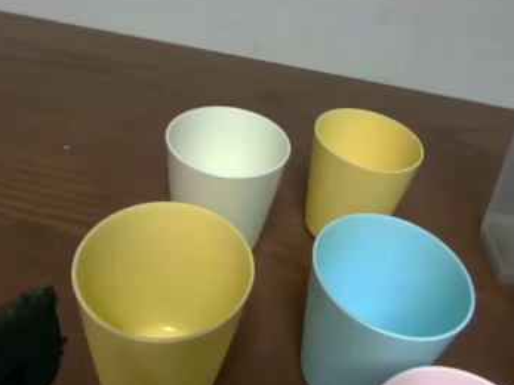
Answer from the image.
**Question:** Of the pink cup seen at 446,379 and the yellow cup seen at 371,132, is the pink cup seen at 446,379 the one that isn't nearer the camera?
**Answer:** no

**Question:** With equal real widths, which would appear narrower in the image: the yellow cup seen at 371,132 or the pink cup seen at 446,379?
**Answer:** the yellow cup

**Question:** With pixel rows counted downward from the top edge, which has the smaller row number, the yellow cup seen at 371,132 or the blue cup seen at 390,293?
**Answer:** the yellow cup

